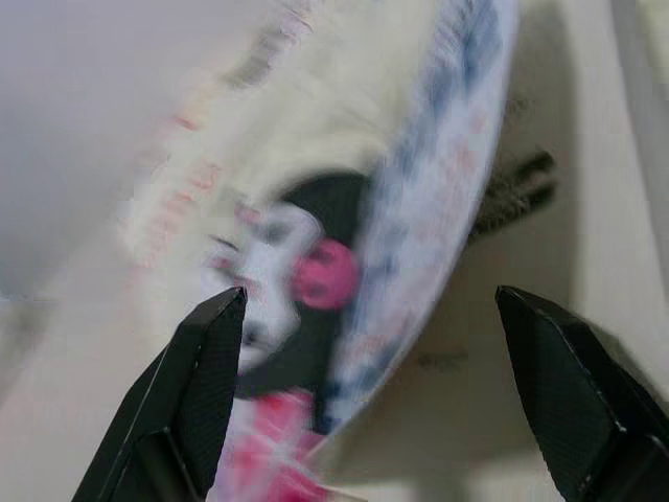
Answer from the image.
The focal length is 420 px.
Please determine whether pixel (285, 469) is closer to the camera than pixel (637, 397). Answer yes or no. No.
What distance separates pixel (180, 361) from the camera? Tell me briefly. Somewhere near 77 mm.
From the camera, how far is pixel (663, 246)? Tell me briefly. It's roughly 90 mm from the lens.
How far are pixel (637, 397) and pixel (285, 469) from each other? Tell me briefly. Somewhere around 102 mm.
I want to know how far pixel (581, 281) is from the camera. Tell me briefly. I'd estimate 101 mm.
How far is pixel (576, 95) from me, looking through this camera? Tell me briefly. Depth: 116 mm.
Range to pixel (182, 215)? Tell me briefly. Somewhere near 364 mm.
